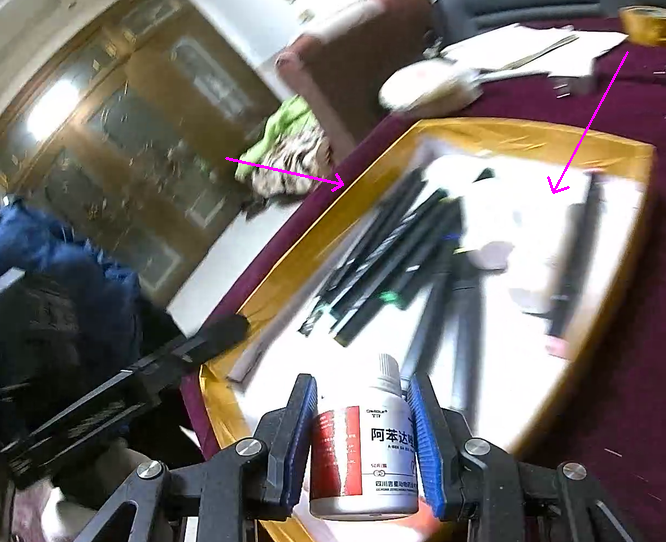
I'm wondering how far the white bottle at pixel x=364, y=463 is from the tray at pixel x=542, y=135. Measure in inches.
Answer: 9.5 inches
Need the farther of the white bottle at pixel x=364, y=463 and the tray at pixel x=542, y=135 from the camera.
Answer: the tray
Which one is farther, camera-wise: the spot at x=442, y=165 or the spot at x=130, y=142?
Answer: the spot at x=130, y=142
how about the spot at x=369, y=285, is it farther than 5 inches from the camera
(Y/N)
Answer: Y
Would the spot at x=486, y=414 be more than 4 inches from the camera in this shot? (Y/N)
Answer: Y
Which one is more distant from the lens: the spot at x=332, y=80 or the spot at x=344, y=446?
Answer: the spot at x=332, y=80
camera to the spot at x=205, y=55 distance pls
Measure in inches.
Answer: 100.0 inches
